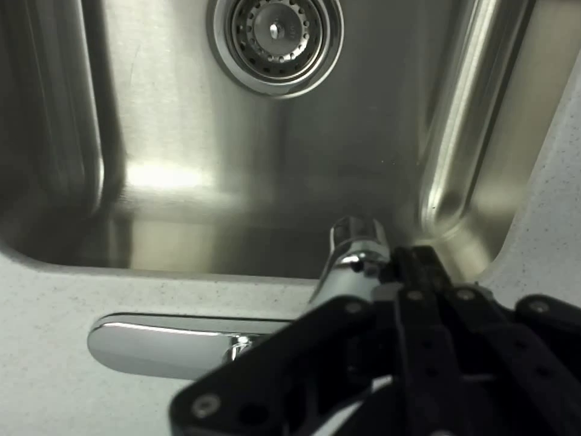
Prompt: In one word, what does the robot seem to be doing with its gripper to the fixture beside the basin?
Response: Grasping

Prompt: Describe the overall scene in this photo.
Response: The camera looks down at an empty stainless steel sink set into a pale speckled counter. A chrome faucet with a long flat base plate sits along the near edge of the sink. Black gripper parts with visible screws cover the lower right of the view, partly hiding the faucet.

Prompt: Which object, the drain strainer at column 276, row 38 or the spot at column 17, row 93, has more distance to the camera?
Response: the drain strainer at column 276, row 38

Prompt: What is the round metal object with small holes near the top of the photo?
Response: A sink drain strainer

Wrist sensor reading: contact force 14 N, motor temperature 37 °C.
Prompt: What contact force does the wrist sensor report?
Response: The wrist sensor reports a contact force of 14 N.

